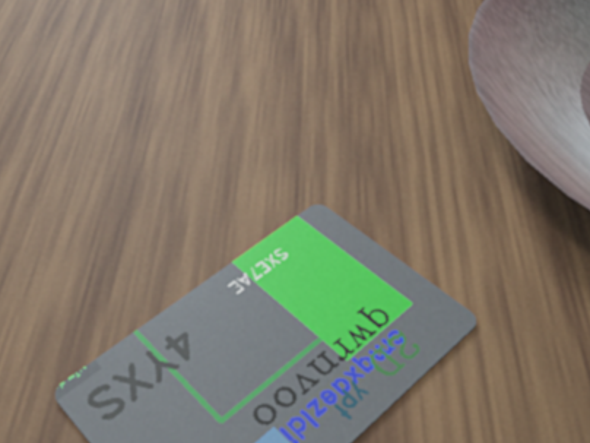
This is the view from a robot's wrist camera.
Which one is closer up, the point at (159, 89) or the card at (260, 379)? -> the card at (260, 379)
As seen in the photo, which lies farther from the camera: the point at (288, 404) or the point at (173, 94)? -> the point at (173, 94)
What is the true 3D distance from the card at (260, 379) to the point at (35, 179)? Round it. Write numbers in words. -> nine centimetres
From where the camera is, is the point at (35, 179) the more distant one compared to the point at (371, 75)? Reply YES or NO. -> NO
From where this photo was taken, how far away is the point at (22, 396)? Round it. Write numbers in words. -> sixteen centimetres
What's the distance from my viewpoint to the point at (177, 389)? Round it. Write numbers in words. -> seventeen centimetres
